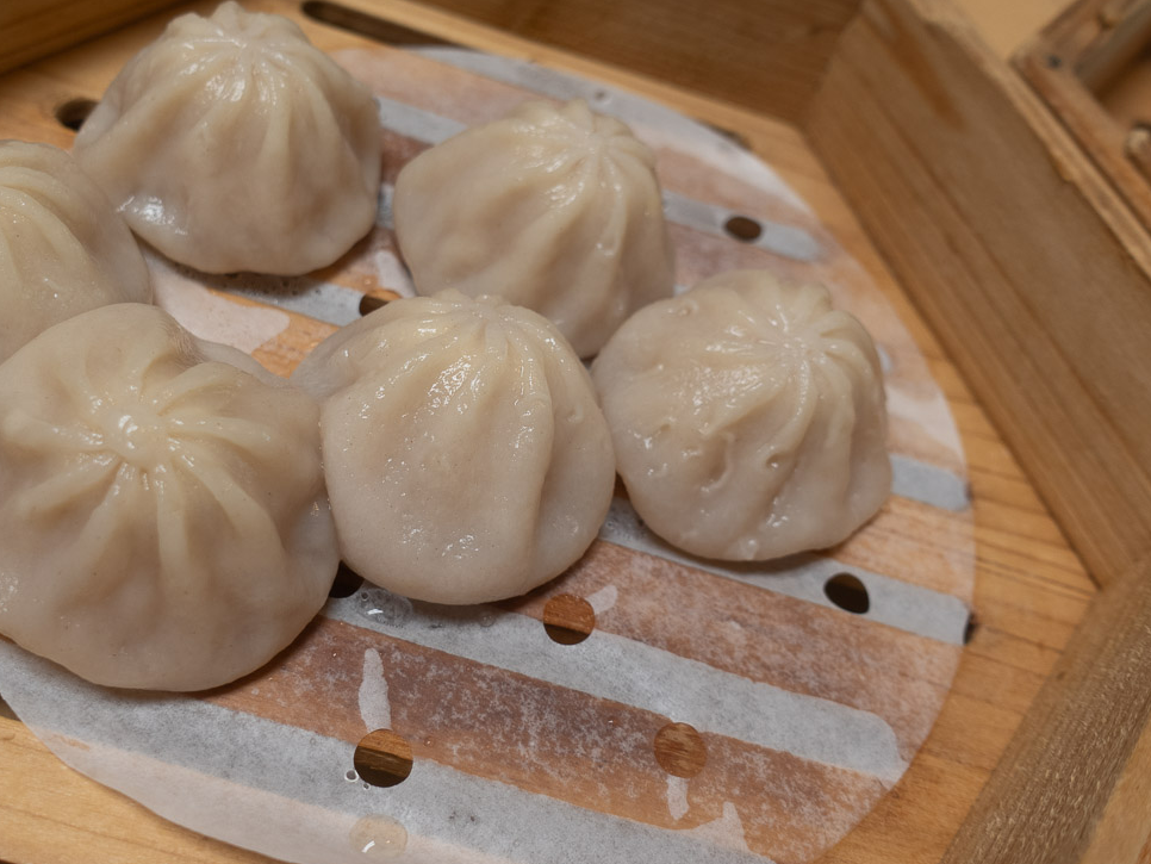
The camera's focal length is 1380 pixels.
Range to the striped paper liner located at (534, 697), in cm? 21 centimeters
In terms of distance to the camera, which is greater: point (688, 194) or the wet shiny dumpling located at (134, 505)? Point (688, 194)
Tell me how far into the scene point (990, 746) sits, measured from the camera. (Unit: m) 0.22 meters
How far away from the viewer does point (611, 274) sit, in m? 0.24 meters
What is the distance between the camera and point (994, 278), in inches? 11 inches
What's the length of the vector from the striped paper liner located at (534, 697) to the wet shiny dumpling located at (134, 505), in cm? 7 centimeters
